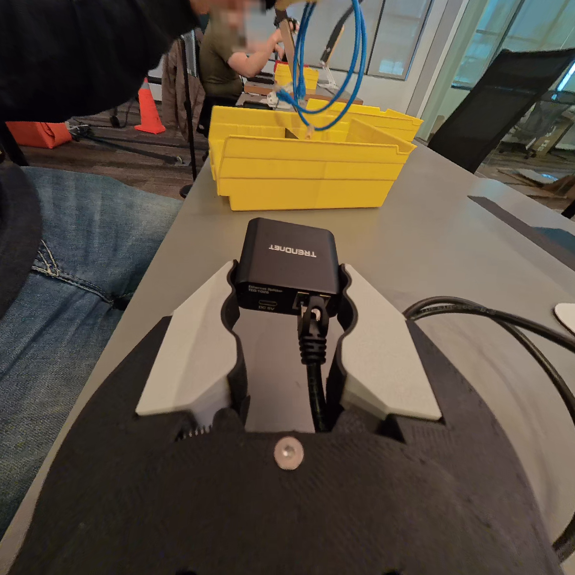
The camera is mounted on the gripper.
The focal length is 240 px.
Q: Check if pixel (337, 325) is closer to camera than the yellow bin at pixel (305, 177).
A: yes
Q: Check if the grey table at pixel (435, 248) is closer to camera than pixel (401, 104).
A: yes
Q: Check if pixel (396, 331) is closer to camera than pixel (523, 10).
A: yes
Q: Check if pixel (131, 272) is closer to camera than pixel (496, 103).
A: yes
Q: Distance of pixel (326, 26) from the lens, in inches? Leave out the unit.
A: 145.8
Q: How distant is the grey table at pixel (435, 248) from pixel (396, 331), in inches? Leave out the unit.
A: 13.1
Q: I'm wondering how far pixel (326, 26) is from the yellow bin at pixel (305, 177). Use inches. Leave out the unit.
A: 202.3
